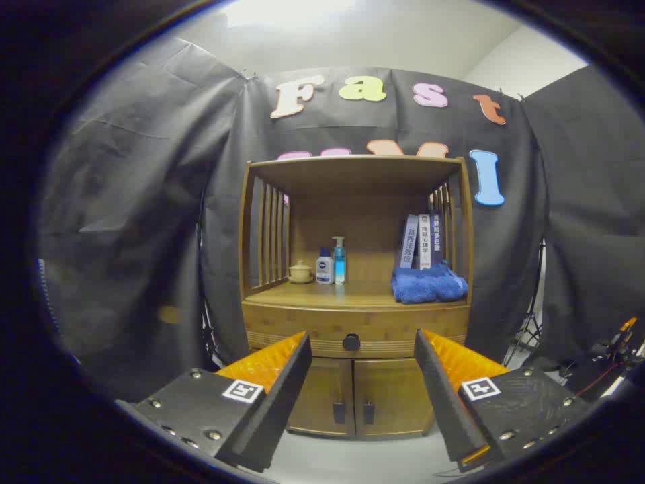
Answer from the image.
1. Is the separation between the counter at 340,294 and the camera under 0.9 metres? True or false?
true
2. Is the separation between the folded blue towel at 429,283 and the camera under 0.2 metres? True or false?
false
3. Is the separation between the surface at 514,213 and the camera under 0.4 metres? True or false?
false
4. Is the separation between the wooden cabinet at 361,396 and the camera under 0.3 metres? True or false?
false
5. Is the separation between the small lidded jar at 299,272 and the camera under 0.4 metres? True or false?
false
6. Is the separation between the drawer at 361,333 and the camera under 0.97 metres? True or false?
true
